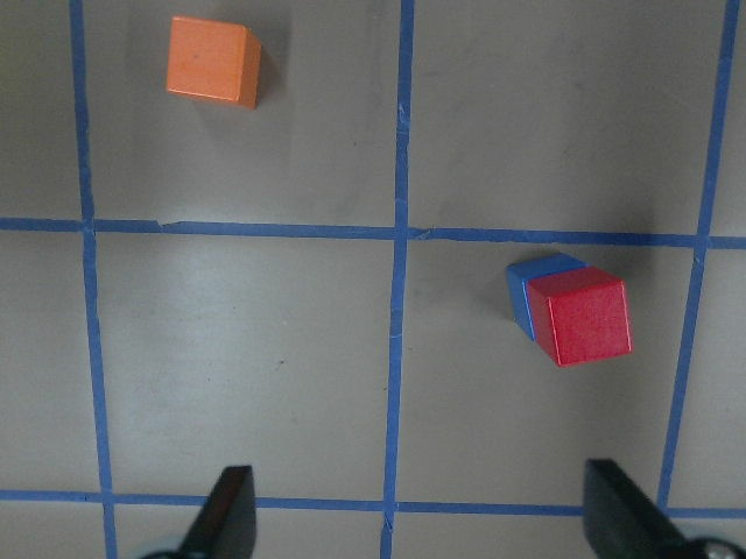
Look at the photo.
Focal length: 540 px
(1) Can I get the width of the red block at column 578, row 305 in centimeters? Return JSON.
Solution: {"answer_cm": 5.9}
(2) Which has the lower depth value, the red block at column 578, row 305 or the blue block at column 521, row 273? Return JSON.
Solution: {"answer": "red block"}
